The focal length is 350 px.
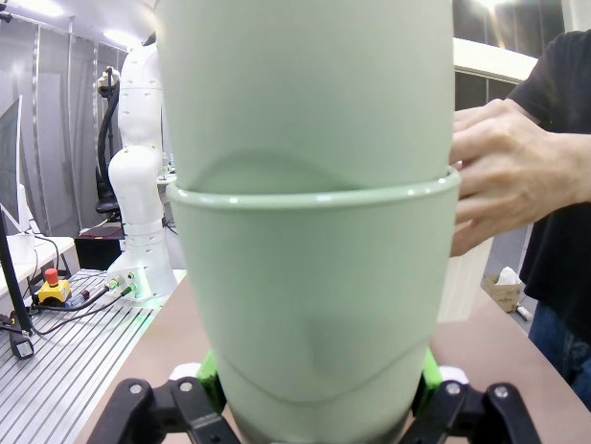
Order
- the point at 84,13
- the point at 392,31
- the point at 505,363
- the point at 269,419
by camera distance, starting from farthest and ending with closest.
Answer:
the point at 84,13, the point at 505,363, the point at 269,419, the point at 392,31

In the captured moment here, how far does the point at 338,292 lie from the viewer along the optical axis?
65 mm

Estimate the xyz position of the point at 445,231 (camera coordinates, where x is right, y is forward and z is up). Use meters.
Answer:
(0.034, 0.072, -0.002)

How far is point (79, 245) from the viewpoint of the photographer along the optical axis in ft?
7.058

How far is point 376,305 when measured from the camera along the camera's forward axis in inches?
2.67

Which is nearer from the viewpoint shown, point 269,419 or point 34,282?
point 269,419

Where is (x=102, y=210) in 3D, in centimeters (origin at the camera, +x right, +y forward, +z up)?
(-178.6, 281.4, 11.9)

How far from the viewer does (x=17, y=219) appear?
2.498 feet

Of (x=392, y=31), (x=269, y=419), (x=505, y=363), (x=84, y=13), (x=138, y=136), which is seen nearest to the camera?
(x=392, y=31)

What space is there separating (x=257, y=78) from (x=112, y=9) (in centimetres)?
472.1

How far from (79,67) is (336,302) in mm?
5201

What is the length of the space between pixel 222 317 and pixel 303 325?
2.0 centimetres

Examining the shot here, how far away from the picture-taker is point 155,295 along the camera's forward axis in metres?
0.850

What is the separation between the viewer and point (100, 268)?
2.270 metres

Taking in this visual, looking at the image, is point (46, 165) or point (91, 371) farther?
point (46, 165)

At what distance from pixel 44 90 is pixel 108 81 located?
6.139 feet

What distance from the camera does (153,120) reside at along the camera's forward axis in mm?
777

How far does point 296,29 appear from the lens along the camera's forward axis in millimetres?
52

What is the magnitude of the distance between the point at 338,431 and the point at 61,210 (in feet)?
14.865

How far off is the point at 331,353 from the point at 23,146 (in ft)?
13.315

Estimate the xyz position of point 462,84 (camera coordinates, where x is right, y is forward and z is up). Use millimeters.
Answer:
(2835, 5052, 2364)

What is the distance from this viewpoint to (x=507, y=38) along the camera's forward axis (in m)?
4.470

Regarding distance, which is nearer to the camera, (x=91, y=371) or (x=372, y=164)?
(x=372, y=164)
